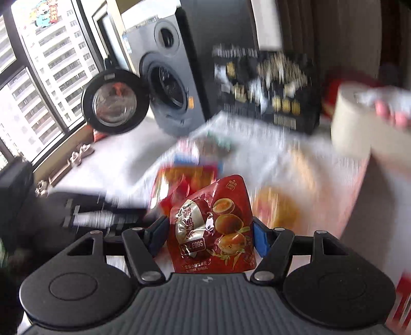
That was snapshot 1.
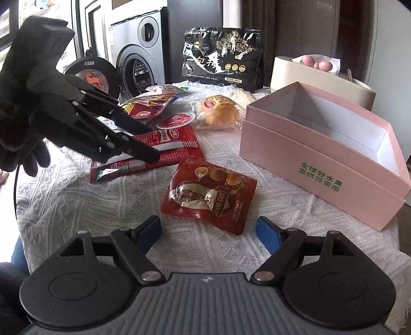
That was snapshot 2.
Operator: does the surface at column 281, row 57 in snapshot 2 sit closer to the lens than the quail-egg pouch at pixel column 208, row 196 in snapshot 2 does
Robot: No
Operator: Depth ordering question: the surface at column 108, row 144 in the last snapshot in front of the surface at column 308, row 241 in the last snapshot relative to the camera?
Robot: No
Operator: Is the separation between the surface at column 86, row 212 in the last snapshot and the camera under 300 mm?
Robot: Yes
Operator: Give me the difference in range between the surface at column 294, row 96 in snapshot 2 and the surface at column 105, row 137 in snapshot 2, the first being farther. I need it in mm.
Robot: About 159 mm
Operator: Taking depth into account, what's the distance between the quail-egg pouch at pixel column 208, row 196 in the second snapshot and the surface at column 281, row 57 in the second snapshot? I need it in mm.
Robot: About 375 mm
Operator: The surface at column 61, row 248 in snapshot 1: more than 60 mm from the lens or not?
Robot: Yes
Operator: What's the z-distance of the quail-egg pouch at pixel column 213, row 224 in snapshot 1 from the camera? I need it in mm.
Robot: About 125 mm
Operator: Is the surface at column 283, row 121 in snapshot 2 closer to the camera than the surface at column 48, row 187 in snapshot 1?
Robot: Yes
